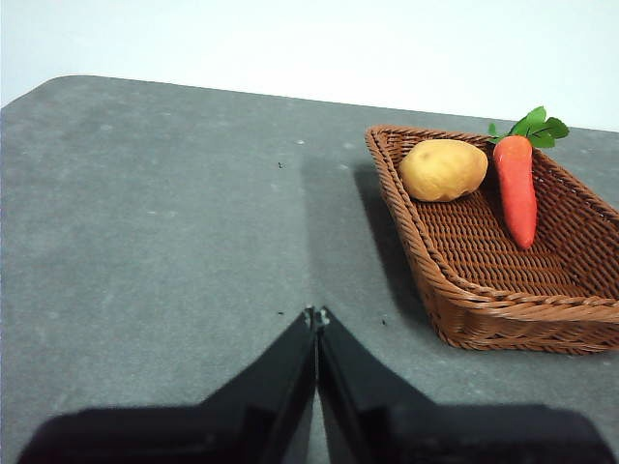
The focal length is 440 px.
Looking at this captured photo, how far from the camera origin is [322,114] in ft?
2.272

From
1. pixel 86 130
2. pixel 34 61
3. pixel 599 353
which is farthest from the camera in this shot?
pixel 34 61

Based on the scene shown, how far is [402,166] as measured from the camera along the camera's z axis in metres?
0.437

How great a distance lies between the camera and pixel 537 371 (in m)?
0.293

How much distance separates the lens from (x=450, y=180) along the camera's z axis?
422 millimetres

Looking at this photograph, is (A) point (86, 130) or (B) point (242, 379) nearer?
(B) point (242, 379)

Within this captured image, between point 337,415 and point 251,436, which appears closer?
point 251,436

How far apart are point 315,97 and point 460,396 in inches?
23.00

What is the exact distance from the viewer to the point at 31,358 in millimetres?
249

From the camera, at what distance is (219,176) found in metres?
0.465

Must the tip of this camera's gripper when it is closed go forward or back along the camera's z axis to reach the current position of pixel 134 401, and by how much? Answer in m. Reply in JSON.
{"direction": "forward", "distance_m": 0.103}

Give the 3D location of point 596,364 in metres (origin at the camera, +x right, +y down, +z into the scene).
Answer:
(0.193, 0.092, 0.305)

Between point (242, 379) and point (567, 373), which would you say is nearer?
point (242, 379)

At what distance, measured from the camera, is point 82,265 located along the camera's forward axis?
32.0 centimetres

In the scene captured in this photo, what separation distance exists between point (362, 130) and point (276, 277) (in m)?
0.377

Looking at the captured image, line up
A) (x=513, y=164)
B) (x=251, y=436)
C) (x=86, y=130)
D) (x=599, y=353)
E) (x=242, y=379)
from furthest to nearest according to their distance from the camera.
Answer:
(x=86, y=130) → (x=513, y=164) → (x=599, y=353) → (x=242, y=379) → (x=251, y=436)

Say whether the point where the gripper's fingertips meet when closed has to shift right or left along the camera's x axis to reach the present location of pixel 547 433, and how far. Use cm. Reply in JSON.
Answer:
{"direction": "right", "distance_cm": 2.8}

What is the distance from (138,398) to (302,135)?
43.2 centimetres

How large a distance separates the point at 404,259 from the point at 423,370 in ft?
0.393

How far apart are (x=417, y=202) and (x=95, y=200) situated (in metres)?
0.305

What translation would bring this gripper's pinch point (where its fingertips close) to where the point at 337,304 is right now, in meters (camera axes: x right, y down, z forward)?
(0.015, 0.026, 0.189)

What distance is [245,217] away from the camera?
15.89 inches

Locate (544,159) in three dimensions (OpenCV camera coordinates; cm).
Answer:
(23.5, -7.5, 45.7)

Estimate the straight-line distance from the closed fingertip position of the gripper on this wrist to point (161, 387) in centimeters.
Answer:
15.4

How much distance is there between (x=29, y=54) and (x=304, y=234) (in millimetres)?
561

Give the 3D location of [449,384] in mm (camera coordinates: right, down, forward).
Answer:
(82, 94, 274)

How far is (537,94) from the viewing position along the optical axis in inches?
30.71
